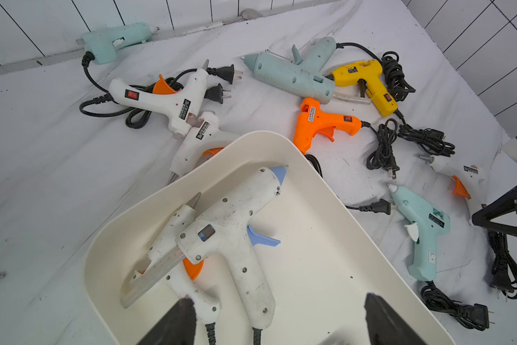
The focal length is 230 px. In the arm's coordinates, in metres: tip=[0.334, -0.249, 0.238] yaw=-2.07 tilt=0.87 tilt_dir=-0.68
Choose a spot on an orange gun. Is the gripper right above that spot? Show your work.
Orange gun: pixel (316, 121)
Where the gripper would land: (239, 285)
Error right in the image: about 0.114 m
Error up in the image: about 0.226 m
Image right, in the arm's axes = (cos(yaw), sin(yaw)) = (cos(-2.07), sin(-2.07)) = (-0.479, -0.878)
Image up, in the arm's axes = (-sin(yaw), cos(yaw)) = (0.878, -0.479)
Move = error right * image right + error up * image up = 0.114 * (-0.479, -0.878) + 0.226 * (0.878, -0.479) = (0.144, -0.208) m
Target = tip + move = (0.334, -0.249) + (0.144, -0.208) = (0.478, -0.457) m
Distance to move = sqrt(0.144^2 + (-0.208)^2) = 0.253 m
Lined up (within 0.02 m)? 0.253 >= 0.02, so no
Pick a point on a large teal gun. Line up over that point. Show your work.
Large teal gun: pixel (430, 221)
Where the gripper would land: (239, 285)
Error right in the image: about 0.288 m
Error up in the image: about 0.081 m
Image right, in the arm's axes = (cos(yaw), sin(yaw)) = (cos(-2.07), sin(-2.07)) = (-0.479, -0.878)
Image up, in the arm's axes = (-sin(yaw), cos(yaw)) = (0.878, -0.479)
Move = error right * image right + error up * image up = 0.288 * (-0.479, -0.878) + 0.081 * (0.878, -0.479) = (-0.067, -0.292) m
Target = tip + move = (0.334, -0.249) + (-0.067, -0.292) = (0.267, -0.541) m
Distance to move = sqrt((-0.067)^2 + (-0.292)^2) = 0.300 m
Lined up to begin with (within 0.02 m)? 0.300 >= 0.02, so no
